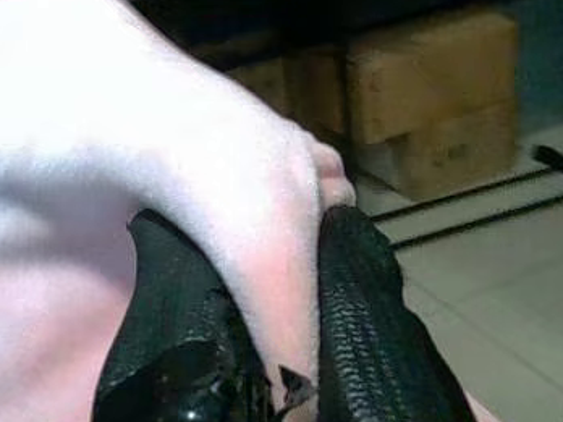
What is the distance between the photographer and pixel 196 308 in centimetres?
6.5

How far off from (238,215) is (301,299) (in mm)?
11

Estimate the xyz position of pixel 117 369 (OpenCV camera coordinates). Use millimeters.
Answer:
(-16, 15, 62)

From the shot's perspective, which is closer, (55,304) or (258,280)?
(258,280)

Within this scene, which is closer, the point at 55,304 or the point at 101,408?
the point at 101,408

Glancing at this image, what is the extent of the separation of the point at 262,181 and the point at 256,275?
13 millimetres

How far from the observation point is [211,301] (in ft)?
0.217

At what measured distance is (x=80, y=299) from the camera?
110mm

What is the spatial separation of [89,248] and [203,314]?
50 mm

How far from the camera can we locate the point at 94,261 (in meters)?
0.108

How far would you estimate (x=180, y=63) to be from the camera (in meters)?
0.112

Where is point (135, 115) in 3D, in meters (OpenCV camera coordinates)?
(-0.022, -0.014, 0.096)

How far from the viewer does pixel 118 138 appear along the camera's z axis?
0.094 meters

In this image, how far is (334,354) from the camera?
6.4 cm

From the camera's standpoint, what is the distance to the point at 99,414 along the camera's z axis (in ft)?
0.199

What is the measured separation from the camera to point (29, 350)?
0.361 feet

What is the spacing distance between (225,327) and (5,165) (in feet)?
0.212

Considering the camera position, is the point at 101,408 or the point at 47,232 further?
the point at 47,232

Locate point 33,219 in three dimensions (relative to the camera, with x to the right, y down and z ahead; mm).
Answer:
(-42, 1, 108)
